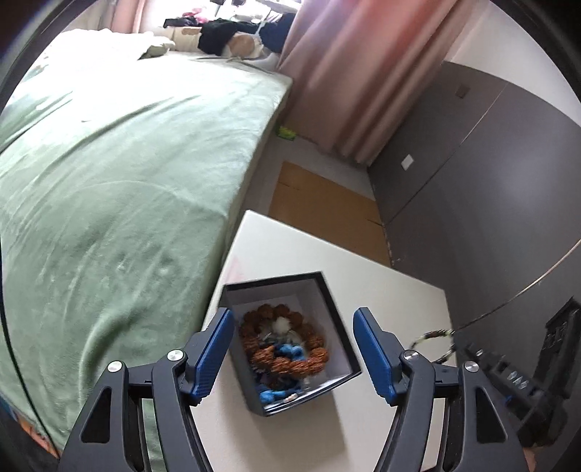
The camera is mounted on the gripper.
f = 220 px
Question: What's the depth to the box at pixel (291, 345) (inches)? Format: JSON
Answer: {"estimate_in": 8.0}

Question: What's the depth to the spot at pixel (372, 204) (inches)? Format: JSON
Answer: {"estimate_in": 53.9}

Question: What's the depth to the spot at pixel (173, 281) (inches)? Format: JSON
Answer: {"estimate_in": 8.6}

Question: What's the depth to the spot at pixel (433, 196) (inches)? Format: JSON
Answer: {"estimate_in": 35.6}

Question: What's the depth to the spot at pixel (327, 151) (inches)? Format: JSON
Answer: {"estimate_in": 59.0}

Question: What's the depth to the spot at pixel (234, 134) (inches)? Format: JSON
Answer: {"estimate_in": 17.3}

